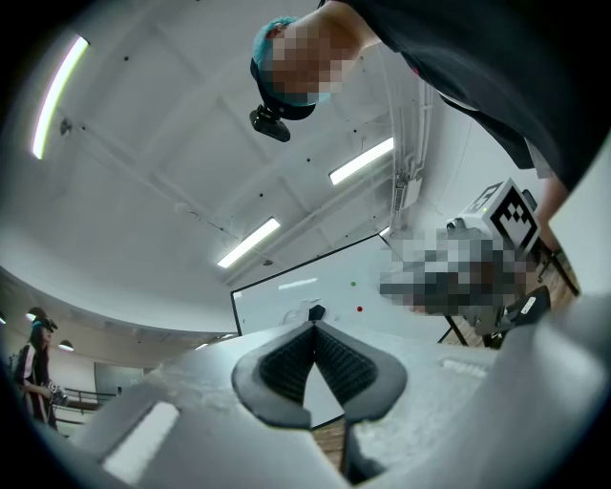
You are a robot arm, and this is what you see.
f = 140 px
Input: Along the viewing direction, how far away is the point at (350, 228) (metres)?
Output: 4.19 meters
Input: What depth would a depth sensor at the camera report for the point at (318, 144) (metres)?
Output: 2.27 meters
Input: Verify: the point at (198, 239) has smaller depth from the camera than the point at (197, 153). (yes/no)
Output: No
